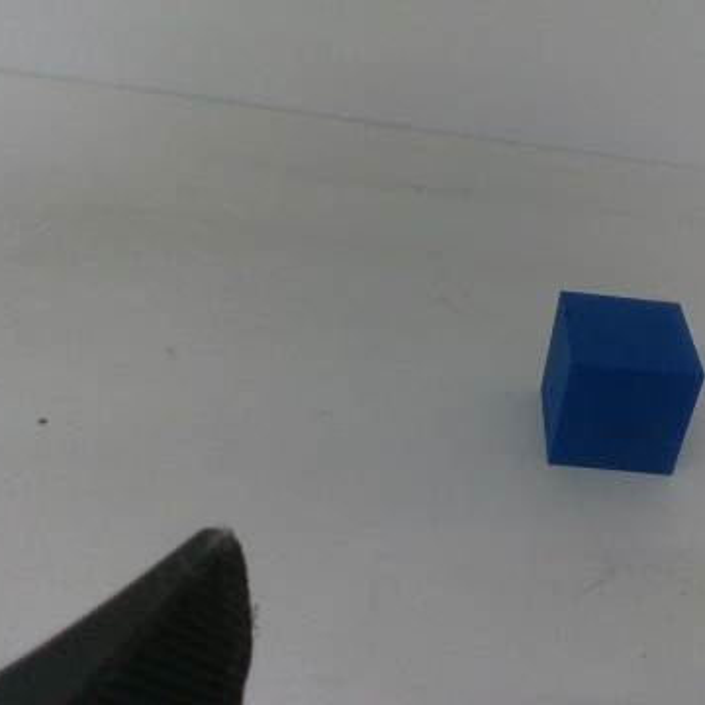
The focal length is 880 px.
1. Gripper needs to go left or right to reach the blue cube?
Right.
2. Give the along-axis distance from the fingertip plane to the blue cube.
0.207m.
